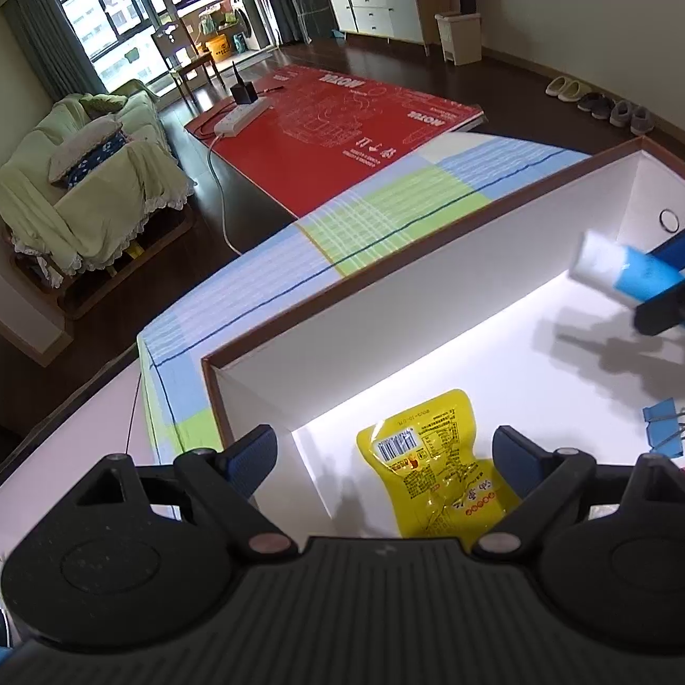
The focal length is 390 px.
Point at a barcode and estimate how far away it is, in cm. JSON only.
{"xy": [396, 446], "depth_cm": 25.1}
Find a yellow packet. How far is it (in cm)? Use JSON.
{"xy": [443, 493], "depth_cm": 22.8}
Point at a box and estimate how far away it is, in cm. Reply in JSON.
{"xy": [475, 307], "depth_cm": 27.9}
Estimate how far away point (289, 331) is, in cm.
20.3
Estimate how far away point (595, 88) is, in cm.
185.0
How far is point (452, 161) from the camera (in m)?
0.43
